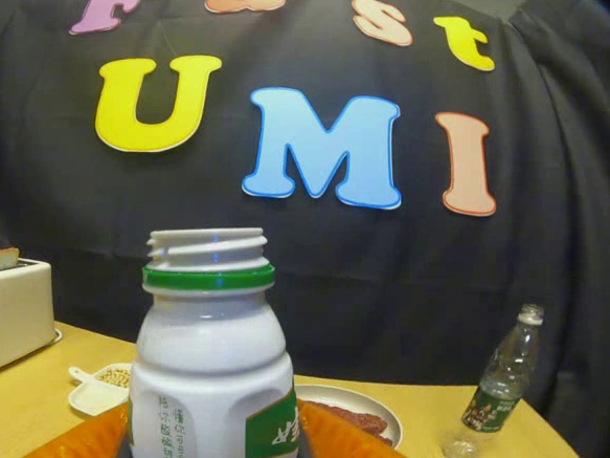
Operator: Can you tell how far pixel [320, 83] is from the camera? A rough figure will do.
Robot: around 74 centimetres
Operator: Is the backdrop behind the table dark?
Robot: Yes, it's dark.
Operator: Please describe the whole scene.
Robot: A white bottle with a green ring stands up close between orange gripper fingers, in front of a light wooden table. On the table are a white appliance, dishes with food and a clear plastic bottle. Behind it all hangs a dark cloth decorated with big colourful letters.
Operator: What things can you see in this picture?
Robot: Bottles, dishes with food, a toaster, a table, colourful letters, a dark cloth and orange gripper fingers.
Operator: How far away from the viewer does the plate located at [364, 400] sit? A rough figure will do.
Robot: around 42 centimetres
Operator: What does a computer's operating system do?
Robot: It manages the computer's hardware and lets other programs run on it.
